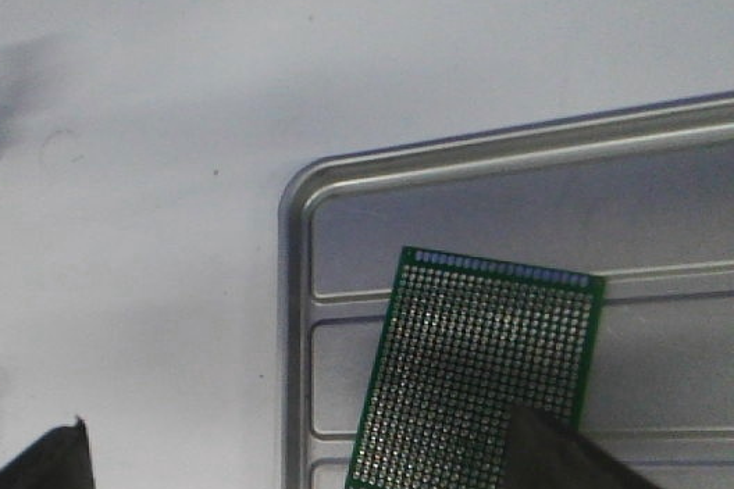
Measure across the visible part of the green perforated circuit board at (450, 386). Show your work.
Physical span ≈ 6.0 cm
Opposite edges: (373, 368), (579, 418)
Span in pixels = √((579 - 373)² + (418 - 368)²) = 212 px
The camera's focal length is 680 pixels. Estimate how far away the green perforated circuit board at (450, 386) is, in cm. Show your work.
Distance = focal length × physical span / span in pixels = 680 × 6.0 / 212 = 19.2 cm
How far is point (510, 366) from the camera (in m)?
0.202
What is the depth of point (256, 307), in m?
0.240
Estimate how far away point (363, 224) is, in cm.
23.2
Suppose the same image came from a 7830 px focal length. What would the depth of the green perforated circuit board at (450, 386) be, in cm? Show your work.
Distance = focal length × physical span / span in pixels = 7830 × 6.0 / 212 = 221.6 cm
